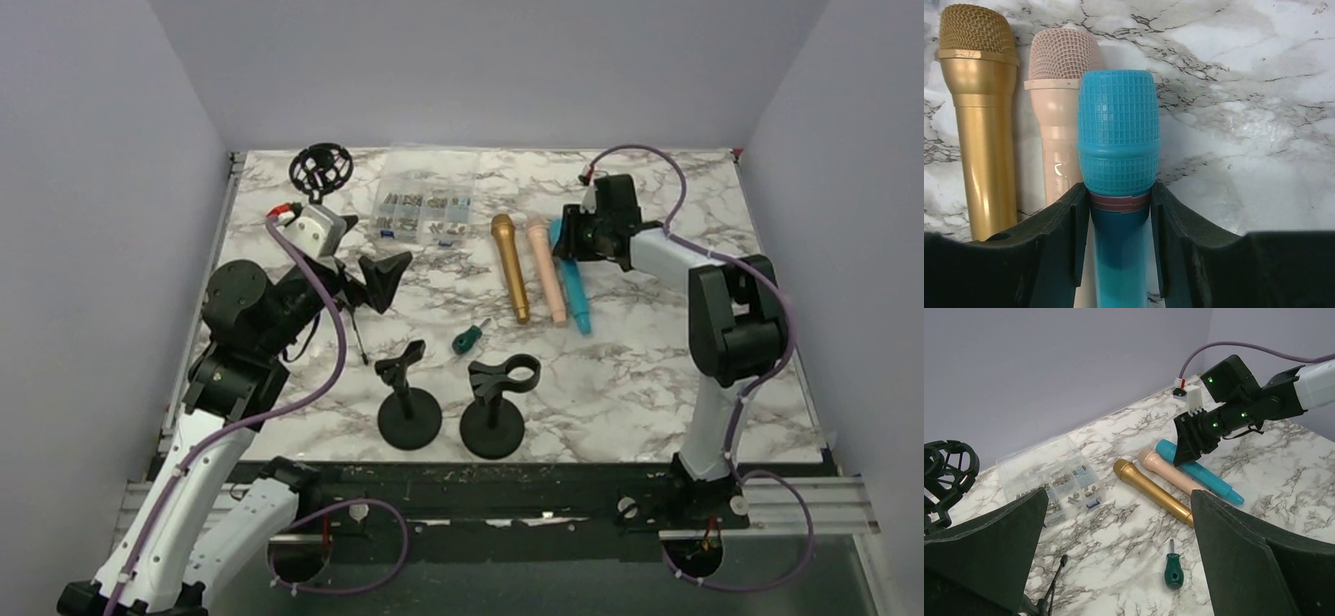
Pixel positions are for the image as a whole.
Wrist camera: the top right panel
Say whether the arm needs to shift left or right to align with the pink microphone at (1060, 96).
left

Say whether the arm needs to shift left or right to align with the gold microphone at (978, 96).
left

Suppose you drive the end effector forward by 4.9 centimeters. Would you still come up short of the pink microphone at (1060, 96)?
no

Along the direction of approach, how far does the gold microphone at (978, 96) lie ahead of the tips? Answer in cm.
about 5.4 centimeters

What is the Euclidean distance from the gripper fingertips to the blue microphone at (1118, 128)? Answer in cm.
about 4.5 centimeters

